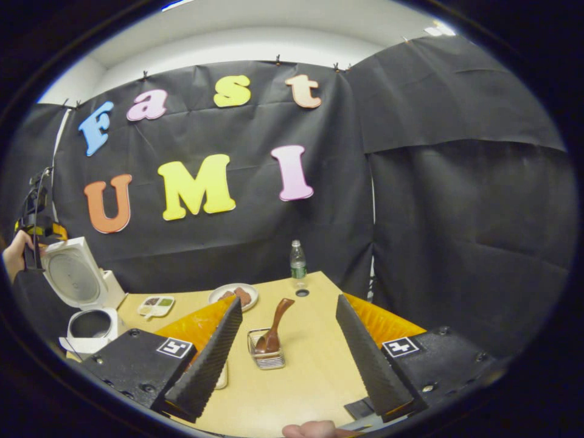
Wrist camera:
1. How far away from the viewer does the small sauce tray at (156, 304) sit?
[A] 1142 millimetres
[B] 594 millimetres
[B] 594 millimetres
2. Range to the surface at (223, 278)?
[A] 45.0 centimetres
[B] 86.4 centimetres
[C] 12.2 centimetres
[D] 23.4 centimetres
[B] 86.4 centimetres
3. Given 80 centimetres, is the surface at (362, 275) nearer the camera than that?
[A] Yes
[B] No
[B] No
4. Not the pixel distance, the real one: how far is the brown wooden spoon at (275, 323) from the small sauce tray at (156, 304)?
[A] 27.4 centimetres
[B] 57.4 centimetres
[B] 57.4 centimetres
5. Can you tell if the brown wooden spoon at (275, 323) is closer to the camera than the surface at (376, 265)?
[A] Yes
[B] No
[A] Yes
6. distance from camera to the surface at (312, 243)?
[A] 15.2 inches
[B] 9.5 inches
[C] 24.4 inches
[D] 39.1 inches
[D] 39.1 inches
